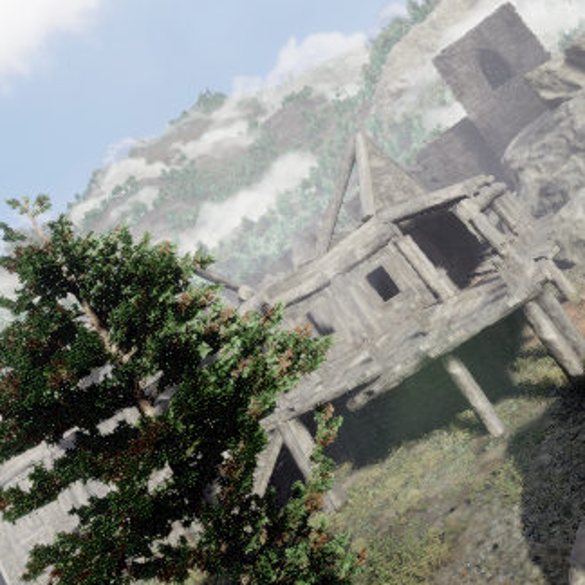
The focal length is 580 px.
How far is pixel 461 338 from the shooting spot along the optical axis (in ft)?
44.4

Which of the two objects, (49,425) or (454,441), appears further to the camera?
(454,441)

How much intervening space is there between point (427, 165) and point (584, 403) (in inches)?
1280

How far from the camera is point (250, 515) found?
6808mm

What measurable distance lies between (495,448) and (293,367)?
7.26 meters

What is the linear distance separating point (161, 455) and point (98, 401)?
3.99ft

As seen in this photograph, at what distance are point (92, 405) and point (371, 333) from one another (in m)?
10.8

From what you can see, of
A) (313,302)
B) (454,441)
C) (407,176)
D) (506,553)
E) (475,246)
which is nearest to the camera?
(506,553)

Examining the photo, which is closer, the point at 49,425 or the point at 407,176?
the point at 49,425

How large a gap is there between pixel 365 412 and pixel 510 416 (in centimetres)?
455

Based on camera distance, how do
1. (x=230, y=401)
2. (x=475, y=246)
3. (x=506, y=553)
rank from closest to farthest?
(x=230, y=401) → (x=506, y=553) → (x=475, y=246)

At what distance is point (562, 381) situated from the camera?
1374cm

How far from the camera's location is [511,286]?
1289cm

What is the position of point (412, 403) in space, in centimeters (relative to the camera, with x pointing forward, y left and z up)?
(1690, -332, -296)

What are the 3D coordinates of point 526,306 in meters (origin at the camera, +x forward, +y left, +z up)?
(12.83, -5.02, -0.19)

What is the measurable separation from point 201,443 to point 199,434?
3.53 feet

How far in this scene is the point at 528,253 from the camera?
16364 millimetres

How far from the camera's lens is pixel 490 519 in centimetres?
1097

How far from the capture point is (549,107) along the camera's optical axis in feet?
84.5

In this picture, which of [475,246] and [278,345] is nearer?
[278,345]

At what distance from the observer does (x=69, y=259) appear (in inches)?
288

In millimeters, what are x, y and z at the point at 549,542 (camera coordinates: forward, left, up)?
(9392, -3823, -3639)

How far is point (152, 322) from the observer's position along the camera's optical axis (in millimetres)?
7391
